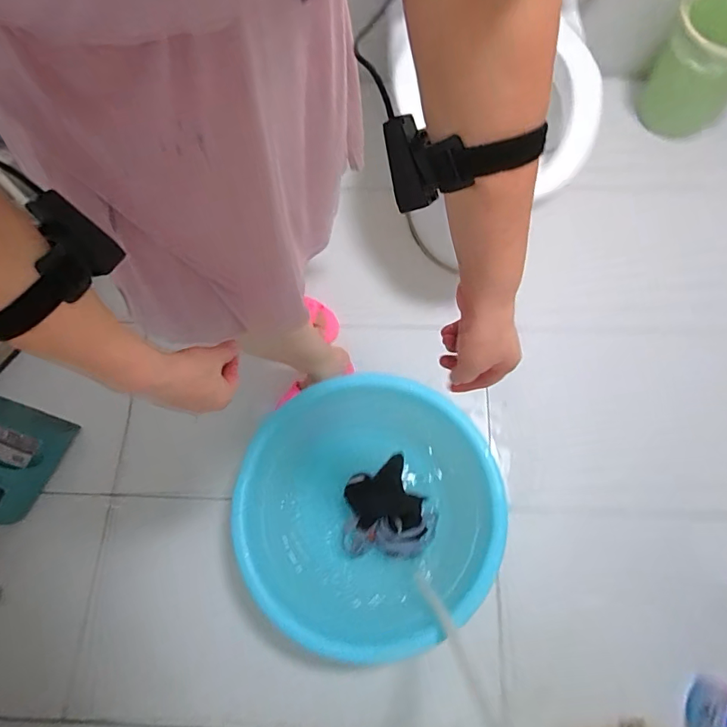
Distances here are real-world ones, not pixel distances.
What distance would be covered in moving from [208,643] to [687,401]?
1157 mm

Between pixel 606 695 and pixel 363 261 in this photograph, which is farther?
pixel 363 261

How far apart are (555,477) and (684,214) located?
786 millimetres

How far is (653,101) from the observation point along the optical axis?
1199mm

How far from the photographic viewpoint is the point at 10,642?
86.2 centimetres

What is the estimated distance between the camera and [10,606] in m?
0.894

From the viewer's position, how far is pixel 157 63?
1.102 ft

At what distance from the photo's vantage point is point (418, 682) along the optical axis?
820 millimetres

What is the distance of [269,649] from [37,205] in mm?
835

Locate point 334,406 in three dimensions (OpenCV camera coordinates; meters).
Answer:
(-0.058, 0.085, 0.928)

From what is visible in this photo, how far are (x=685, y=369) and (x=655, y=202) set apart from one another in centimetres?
46.4

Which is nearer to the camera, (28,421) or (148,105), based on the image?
(148,105)

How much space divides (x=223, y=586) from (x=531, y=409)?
811 mm

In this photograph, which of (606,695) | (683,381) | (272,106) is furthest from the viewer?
(683,381)

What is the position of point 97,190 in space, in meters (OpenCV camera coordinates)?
(-0.236, -0.153, 0.412)

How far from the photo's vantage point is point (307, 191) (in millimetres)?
575

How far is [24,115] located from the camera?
1.208ft

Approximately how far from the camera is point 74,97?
13.35 inches

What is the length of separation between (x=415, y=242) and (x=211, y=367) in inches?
31.70

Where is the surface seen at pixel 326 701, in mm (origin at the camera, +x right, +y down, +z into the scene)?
(-65, 596, 818)

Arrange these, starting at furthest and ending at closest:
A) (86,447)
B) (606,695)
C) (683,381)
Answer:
(683,381), (86,447), (606,695)

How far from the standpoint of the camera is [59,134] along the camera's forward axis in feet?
1.214

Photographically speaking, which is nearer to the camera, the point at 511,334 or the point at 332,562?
the point at 511,334
